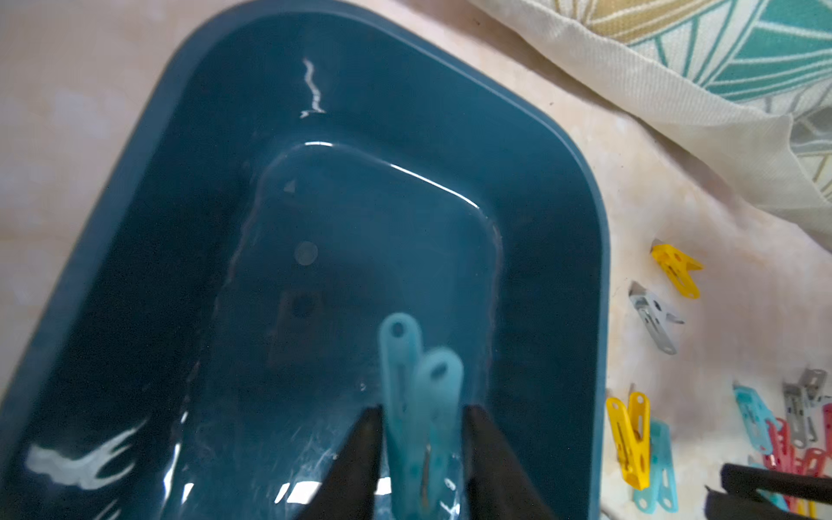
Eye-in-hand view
Operator: Going by the picture, should the yellow clothespin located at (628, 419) be shifted right or left to make it less off-centre?
Robot: Left
Operator: If the yellow clothespin is the target, which direction of camera turn would correct the aim, right or left?
Robot: Right
Operator: After a horizontal flip (left swapped with right), which half of the image would the pin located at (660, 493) be in, right or left?
Robot: Left
